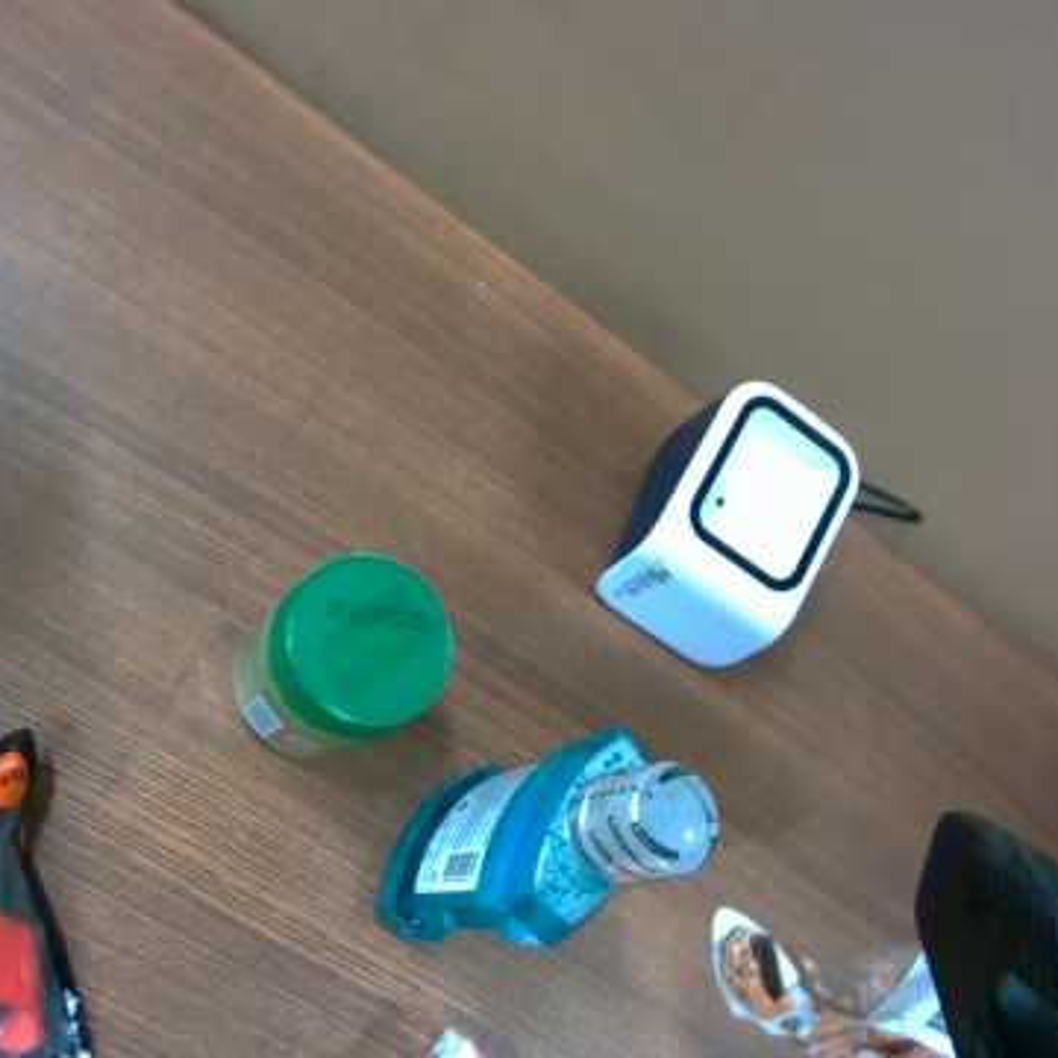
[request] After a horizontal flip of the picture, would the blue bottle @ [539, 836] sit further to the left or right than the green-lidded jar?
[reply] left
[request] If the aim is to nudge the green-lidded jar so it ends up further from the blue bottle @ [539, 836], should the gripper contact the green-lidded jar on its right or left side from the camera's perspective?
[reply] right
